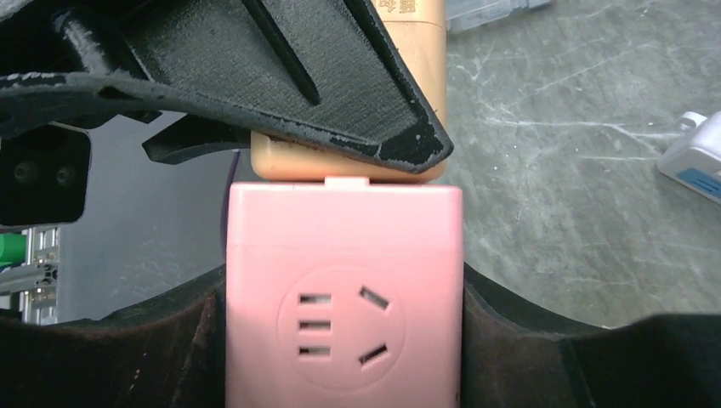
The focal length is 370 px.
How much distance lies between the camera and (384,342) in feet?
0.283

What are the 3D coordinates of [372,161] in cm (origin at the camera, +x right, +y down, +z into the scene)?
(0.1, -1.0, 9.0)

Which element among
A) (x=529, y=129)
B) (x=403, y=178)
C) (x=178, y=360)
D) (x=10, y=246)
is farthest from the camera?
(x=10, y=246)

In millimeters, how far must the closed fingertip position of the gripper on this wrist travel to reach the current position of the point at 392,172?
63

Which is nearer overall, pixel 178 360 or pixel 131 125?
pixel 178 360

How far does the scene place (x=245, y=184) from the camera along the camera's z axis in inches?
3.58

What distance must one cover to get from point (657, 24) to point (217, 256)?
49.4cm

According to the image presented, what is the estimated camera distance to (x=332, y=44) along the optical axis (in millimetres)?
89

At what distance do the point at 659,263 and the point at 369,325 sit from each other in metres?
0.303

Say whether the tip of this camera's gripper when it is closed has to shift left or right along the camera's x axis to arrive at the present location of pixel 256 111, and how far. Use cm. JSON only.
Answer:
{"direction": "left", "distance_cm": 2.1}

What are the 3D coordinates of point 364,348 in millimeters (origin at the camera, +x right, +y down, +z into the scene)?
(-1, 34, 86)

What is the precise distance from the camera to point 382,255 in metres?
0.086

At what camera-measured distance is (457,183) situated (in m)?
0.352

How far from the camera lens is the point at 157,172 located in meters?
0.500

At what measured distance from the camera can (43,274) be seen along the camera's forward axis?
53.8 centimetres

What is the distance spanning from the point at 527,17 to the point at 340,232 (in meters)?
0.360

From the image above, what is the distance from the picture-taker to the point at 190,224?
1.516 feet

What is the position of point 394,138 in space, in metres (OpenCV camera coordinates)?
(0.007, -0.015, 0.089)

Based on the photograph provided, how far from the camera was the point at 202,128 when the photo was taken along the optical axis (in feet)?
0.533

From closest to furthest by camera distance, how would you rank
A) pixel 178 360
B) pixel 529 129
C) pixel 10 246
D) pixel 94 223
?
pixel 178 360, pixel 529 129, pixel 94 223, pixel 10 246

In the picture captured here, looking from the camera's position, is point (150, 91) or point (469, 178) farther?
point (469, 178)

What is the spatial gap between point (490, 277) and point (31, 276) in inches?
25.37

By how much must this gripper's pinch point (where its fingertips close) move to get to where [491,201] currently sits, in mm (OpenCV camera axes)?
(119, -20, 189)

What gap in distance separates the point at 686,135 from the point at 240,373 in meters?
0.310

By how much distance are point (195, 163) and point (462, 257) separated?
18.15 inches

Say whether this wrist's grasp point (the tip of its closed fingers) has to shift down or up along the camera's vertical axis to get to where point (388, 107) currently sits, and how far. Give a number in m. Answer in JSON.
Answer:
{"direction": "up", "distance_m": 0.042}

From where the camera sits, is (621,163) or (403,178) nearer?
(403,178)
